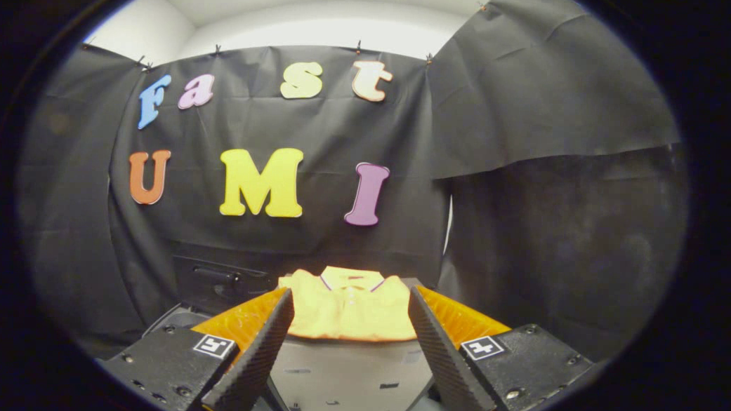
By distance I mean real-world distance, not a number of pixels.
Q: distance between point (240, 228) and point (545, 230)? Around 1065mm
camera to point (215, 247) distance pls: Around 821mm
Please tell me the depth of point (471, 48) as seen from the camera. Around 527mm
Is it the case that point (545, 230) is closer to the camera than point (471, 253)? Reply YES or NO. YES
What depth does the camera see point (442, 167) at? Around 833mm
